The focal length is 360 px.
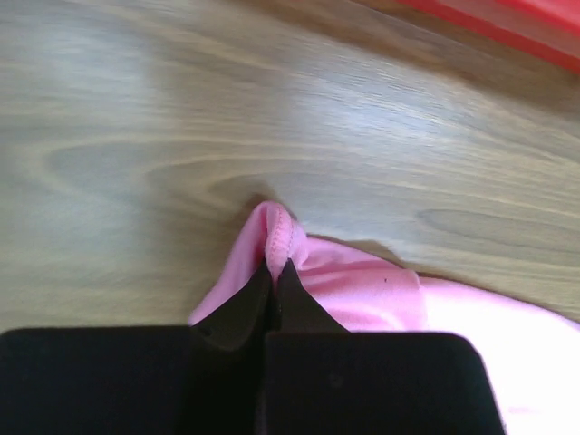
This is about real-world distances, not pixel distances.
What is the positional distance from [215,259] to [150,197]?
37 millimetres

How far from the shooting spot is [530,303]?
0.207 m

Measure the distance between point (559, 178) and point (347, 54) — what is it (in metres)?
0.130

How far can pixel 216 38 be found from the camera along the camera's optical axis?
4.78 inches

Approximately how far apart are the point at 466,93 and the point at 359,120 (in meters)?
0.049

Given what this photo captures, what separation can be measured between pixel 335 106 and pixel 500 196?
3.86 inches

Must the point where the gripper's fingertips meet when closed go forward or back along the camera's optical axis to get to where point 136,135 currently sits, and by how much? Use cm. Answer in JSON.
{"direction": "back", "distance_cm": 2.3}

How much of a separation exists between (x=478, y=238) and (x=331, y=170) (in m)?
0.090

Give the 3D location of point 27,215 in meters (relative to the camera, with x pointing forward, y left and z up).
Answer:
(0.127, 0.096, 0.002)

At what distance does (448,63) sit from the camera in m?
0.144

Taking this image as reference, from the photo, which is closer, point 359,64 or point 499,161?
point 359,64

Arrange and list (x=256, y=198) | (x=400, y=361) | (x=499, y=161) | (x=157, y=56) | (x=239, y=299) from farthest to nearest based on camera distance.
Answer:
(x=499, y=161), (x=256, y=198), (x=157, y=56), (x=239, y=299), (x=400, y=361)

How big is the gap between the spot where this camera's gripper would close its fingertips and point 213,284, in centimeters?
3.0

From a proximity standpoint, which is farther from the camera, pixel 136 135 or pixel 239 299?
pixel 136 135

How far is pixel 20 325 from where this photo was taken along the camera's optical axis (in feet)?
0.464

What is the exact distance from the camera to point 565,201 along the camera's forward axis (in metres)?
0.185

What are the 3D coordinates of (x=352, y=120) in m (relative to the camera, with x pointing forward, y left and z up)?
(0.143, -0.024, 0.041)

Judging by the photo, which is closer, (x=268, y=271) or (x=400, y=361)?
(x=400, y=361)

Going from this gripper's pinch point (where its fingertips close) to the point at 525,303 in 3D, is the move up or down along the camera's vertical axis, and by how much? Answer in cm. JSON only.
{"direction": "down", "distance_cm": 2.9}

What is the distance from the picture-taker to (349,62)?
0.442ft

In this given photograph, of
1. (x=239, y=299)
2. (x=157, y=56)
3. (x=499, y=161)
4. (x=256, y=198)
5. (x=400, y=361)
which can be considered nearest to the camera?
(x=400, y=361)

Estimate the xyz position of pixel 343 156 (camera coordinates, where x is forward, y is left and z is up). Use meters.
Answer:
(0.147, -0.021, 0.027)

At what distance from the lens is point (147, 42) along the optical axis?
4.61 inches

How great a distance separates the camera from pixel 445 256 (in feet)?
0.588

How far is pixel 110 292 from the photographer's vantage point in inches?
5.71

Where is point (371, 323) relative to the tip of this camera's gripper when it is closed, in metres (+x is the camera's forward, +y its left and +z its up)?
(0.020, -0.044, -0.030)

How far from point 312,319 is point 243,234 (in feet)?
0.233
